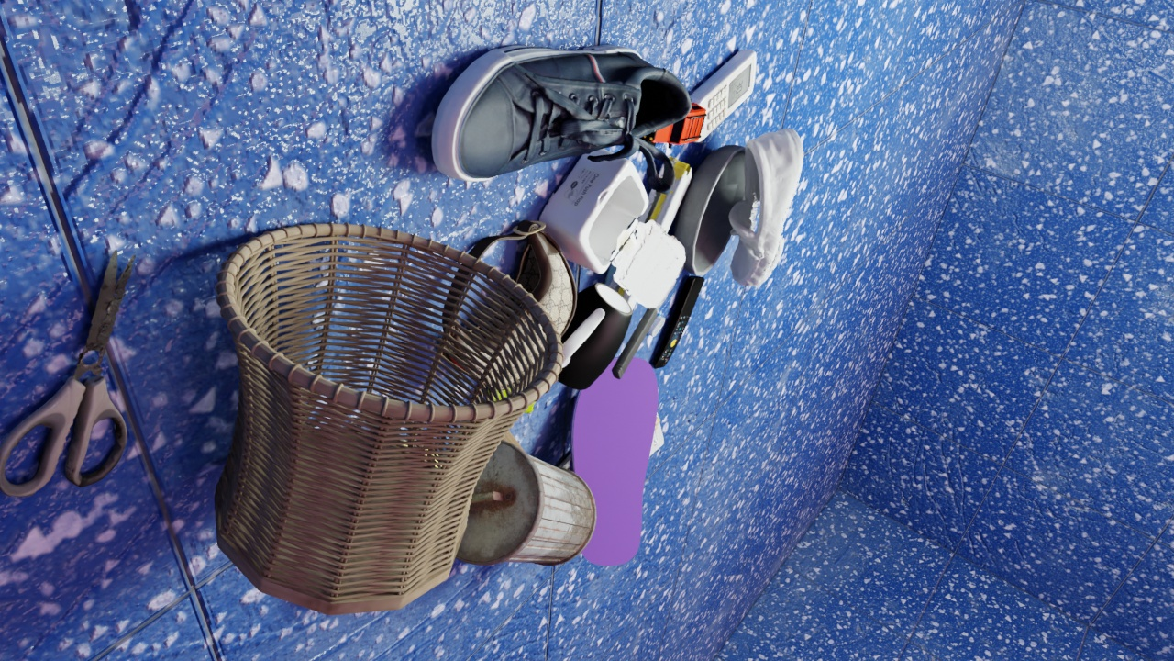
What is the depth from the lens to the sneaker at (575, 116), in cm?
73.7
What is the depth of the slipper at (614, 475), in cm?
110.6
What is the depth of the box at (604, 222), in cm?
91.3
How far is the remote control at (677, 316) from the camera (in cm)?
125.1
